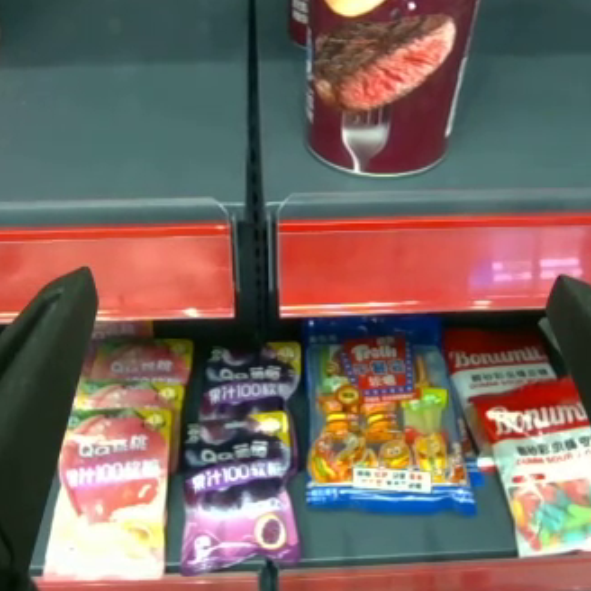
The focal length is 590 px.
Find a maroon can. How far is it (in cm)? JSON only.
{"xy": [388, 29], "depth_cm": 20.4}
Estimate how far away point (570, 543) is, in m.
0.54
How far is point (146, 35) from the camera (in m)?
0.34
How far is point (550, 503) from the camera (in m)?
0.56
